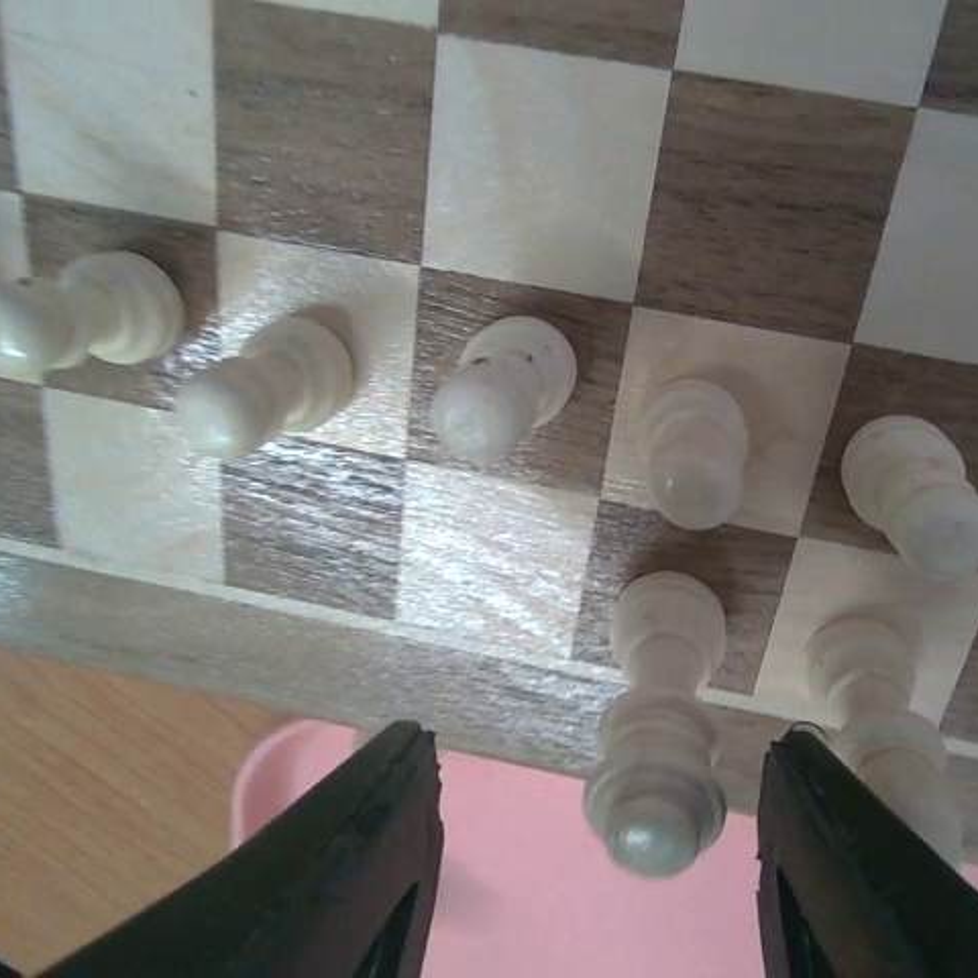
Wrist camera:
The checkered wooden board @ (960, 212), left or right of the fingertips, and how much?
About 1.8 inches to the right, I think.

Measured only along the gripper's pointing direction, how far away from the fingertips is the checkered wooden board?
Roughly 1.4 inches ahead of the tips.

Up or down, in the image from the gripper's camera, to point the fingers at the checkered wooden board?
Up in the wrist-cam view.

